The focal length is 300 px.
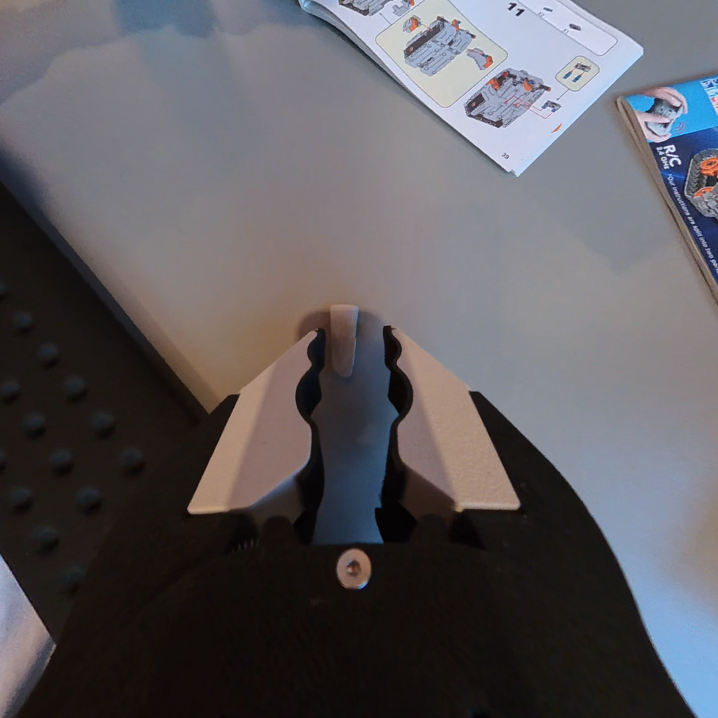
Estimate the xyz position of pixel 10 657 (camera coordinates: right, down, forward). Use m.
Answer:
(-0.173, 0.148, 0.150)

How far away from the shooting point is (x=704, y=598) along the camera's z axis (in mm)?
136

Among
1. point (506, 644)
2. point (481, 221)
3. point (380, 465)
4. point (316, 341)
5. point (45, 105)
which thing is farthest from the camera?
point (45, 105)

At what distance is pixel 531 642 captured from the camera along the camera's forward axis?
43 millimetres

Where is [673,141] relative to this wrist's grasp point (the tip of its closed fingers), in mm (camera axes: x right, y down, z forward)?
(183, -113, 21)

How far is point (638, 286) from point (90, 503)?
0.944 ft

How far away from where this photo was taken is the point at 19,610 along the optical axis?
0.491ft

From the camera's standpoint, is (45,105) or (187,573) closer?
(187,573)

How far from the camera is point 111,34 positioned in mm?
203

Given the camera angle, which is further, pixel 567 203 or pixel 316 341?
pixel 567 203

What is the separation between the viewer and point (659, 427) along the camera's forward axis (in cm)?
15.0

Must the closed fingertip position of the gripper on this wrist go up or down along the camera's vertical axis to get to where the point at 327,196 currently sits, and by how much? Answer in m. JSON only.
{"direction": "up", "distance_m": 0.083}

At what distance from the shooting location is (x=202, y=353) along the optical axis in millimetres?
162

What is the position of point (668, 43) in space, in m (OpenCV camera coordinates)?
(0.197, -0.201, 0.192)

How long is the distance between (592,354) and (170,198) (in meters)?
0.254

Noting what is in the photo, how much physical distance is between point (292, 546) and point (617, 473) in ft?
0.545

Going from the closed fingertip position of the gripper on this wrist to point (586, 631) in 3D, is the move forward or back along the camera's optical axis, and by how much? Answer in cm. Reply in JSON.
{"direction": "back", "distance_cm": 10.9}

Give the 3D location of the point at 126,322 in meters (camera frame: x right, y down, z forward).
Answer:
(-0.128, -0.020, 0.166)

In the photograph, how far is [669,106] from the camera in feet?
0.580

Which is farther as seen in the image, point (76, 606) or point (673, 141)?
point (673, 141)

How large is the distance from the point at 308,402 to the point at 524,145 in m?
0.199

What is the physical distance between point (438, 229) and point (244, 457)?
158 millimetres

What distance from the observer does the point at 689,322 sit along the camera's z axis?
6.26 inches

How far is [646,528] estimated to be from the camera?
14.2 centimetres

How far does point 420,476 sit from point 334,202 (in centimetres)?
16.4

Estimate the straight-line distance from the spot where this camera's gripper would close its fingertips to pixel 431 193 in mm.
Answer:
98

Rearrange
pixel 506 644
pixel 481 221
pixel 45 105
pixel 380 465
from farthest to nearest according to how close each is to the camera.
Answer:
pixel 45 105 → pixel 481 221 → pixel 380 465 → pixel 506 644
